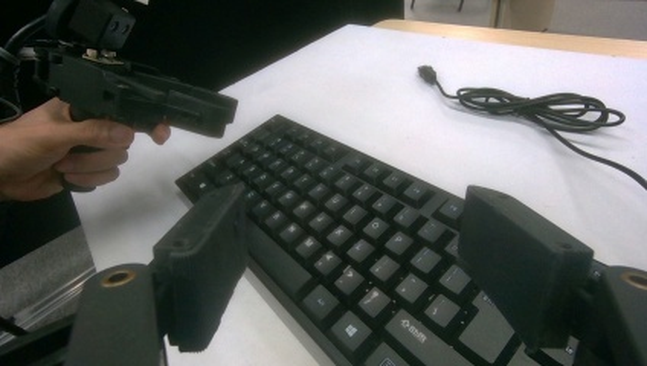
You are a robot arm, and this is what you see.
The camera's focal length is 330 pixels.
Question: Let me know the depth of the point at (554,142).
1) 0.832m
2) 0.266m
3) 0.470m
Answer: 2

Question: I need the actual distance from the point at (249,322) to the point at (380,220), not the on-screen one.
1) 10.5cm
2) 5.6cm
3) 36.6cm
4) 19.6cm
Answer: 1

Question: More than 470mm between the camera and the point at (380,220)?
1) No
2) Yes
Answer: 1

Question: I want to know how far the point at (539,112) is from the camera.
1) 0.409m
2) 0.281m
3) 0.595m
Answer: 2

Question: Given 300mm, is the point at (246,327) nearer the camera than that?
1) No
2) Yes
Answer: 2

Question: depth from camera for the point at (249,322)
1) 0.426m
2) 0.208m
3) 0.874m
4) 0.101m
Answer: 2

